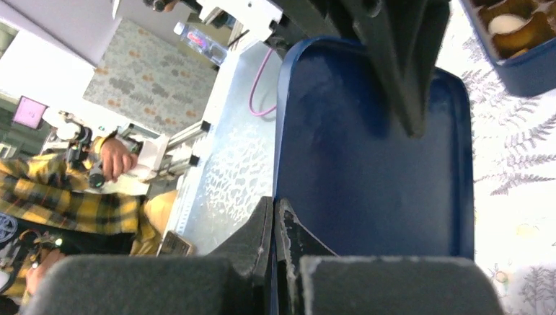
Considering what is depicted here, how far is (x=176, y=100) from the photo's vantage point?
7.359 ft

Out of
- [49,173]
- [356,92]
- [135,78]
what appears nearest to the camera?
[356,92]

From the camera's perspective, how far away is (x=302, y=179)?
151 mm

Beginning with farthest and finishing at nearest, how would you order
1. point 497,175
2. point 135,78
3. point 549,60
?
1. point 135,78
2. point 497,175
3. point 549,60

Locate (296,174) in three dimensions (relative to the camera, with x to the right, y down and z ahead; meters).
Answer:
(0.009, 0.008, 0.150)

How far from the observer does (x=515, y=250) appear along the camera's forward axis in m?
0.253

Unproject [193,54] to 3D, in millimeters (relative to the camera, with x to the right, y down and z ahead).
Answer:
(-660, -805, 2446)

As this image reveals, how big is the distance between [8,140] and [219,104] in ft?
10.145

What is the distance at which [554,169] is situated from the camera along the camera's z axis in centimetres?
25.6

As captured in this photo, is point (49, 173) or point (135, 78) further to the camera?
point (135, 78)

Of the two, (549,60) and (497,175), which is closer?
(549,60)

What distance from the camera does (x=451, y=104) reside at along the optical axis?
0.207 m

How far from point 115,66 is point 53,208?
4.491ft

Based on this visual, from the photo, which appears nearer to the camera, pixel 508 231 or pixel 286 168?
pixel 286 168

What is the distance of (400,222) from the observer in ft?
0.588

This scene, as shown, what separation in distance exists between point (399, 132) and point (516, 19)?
234 millimetres

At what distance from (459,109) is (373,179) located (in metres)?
0.088

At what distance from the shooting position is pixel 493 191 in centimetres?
28.4

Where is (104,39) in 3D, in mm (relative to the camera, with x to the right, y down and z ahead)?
(-1135, -775, 2040)

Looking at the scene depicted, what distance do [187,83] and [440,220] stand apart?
7.735ft

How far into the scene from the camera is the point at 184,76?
234.5 centimetres

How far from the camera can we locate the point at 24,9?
180.9cm

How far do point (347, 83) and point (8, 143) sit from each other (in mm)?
3749
